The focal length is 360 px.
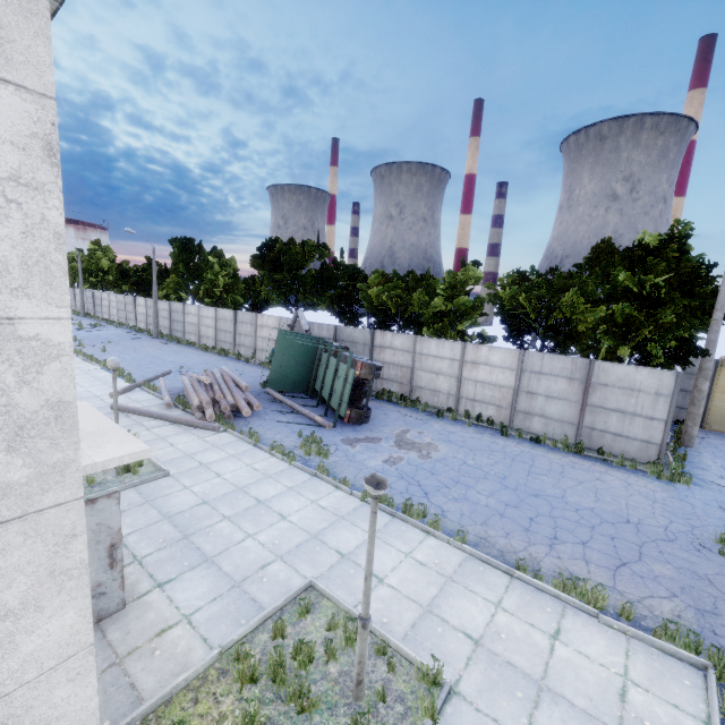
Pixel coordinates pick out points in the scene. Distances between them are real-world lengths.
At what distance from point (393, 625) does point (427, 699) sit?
1.55 m

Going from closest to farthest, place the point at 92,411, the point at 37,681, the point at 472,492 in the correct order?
the point at 37,681
the point at 92,411
the point at 472,492

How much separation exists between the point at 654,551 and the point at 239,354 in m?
26.6

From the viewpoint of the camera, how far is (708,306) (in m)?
17.1

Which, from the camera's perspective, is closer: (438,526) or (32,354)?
(32,354)

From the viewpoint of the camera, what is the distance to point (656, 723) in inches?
202

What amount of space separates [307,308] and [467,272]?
588 inches

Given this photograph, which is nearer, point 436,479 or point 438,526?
point 438,526

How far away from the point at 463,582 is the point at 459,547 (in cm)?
102

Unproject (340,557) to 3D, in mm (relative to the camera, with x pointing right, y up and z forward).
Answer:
(-481, -4256, 7895)

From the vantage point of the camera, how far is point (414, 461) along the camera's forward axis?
12883 millimetres

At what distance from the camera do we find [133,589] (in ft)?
22.0

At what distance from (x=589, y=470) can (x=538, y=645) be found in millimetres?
8803

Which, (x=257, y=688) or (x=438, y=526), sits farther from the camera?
(x=438, y=526)

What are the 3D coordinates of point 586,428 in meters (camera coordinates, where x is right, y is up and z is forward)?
(9.39, -2.78, 15.22)

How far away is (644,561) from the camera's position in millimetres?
8500

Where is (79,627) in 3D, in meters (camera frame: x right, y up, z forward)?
(-2.27, -2.13, 2.92)

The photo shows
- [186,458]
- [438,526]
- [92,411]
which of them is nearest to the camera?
[92,411]

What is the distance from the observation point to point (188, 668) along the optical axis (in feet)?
17.7

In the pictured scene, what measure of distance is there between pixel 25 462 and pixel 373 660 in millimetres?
5714

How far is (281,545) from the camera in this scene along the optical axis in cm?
815

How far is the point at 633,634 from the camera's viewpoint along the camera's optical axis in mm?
6434

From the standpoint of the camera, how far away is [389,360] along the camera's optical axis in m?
21.1
